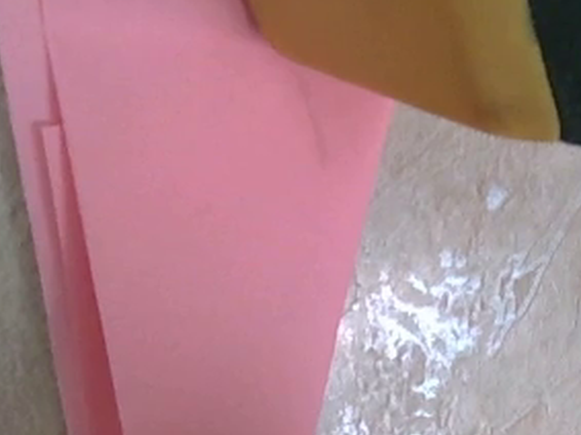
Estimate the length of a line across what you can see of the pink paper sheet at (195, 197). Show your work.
Physical span ≈ 3.8 cm
Edge pixels: (33, 228), (374, 165)
Apparent span = √((374 − 33)² + (228 − 165)²) = 347 px
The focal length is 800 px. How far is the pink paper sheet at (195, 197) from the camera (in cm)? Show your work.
Depth = focal length × physical span ÷ apparent span = 800 × 3.8 ÷ 347 = 8.8 cm
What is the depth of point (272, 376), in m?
0.093
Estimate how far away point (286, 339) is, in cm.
9.3
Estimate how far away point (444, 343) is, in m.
0.109
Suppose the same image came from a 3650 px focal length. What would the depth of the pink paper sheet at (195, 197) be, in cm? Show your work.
Depth = focal length × physical span ÷ apparent span = 3650 × 3.8 ÷ 347 = 40.0 cm
